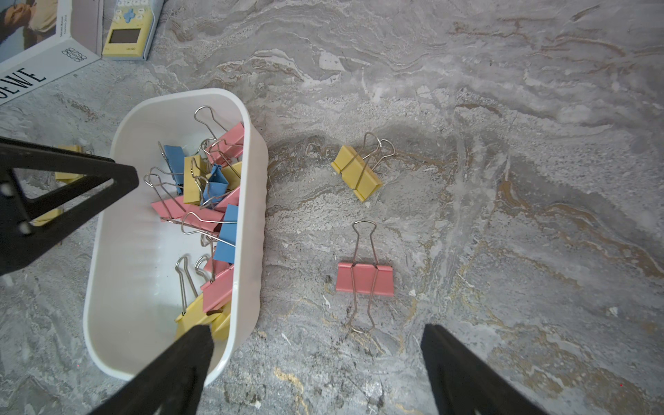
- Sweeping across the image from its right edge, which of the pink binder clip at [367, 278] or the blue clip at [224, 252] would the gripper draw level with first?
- The pink binder clip.
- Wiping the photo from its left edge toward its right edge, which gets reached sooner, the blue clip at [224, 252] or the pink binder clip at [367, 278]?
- The blue clip.
